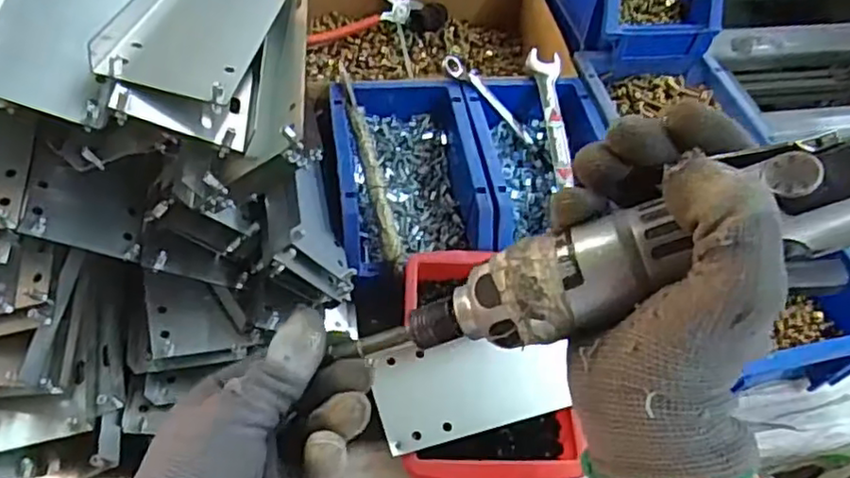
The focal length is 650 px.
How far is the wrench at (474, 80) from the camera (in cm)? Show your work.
Opposite edges: (442, 61), (533, 141)
Real span parallel to the image plane ≈ 9.6 cm
Span in the image = √((533 - 442)² + (141 - 61)²) = 121 px
Depth = focal length · real span / span in the image = 650 · 9.6 / 121 = 51.6 cm
